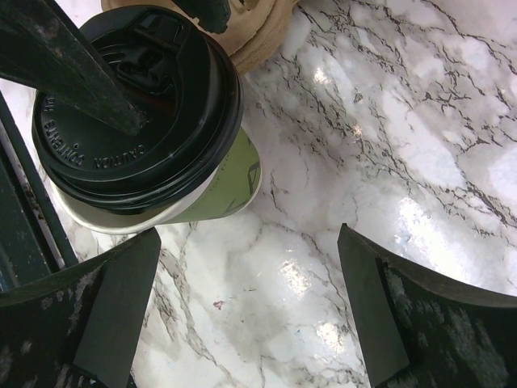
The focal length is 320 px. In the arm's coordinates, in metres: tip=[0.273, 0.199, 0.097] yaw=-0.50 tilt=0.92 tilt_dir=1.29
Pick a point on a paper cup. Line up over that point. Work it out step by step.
Paper cup: pixel (230, 182)
Where the gripper would land: (285, 224)
Gap right in the image ≈ -0.012 m
Gap up in the image ≈ 0.026 m
Image right, in the arm's axes = (cos(yaw), sin(yaw)) = (cos(-0.50), sin(-0.50)) = (0.878, -0.479)
Image up, in the arm's axes = (-sin(yaw), cos(yaw)) = (0.479, 0.878)
Move = gap right × image right + gap up × image up = -0.012 × (0.878, -0.479) + 0.026 × (0.479, 0.878) = (0.002, 0.029) m
New position = tip + move = (0.273, 0.199) + (0.002, 0.029) = (0.275, 0.228) m
Distance to move = √(0.002² + 0.029²) = 0.029 m
Lined up before moving (within 0.02 m)? 0.029 ≥ 0.02, so no
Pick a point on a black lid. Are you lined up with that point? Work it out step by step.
Black lid: pixel (182, 107)
Where the gripper would land: (285, 224)
Gap right in the image ≈ -0.010 m
Gap up in the image ≈ 0.052 m
Image right, in the arm's axes = (cos(yaw), sin(yaw)) = (cos(-0.50), sin(-0.50)) = (0.878, -0.479)
Image up, in the arm's axes = (-sin(yaw), cos(yaw)) = (0.479, 0.878)
Move = gap right × image right + gap up × image up = -0.010 × (0.878, -0.479) + 0.052 × (0.479, 0.878) = (0.016, 0.050) m
New position = tip + move = (0.273, 0.199) + (0.016, 0.050) = (0.289, 0.249) m
Distance to move = √(0.016² + 0.050²) = 0.052 m
Lined up (within 0.02 m)? 0.052 ≥ 0.02, so no
